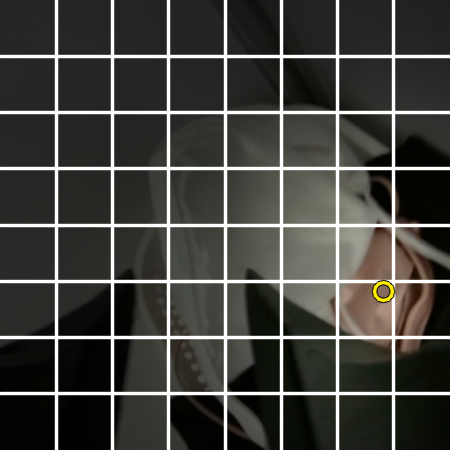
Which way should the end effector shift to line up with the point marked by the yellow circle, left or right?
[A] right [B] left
[A] right

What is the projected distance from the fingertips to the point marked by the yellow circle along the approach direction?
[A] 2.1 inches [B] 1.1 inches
[B] 1.1 inches

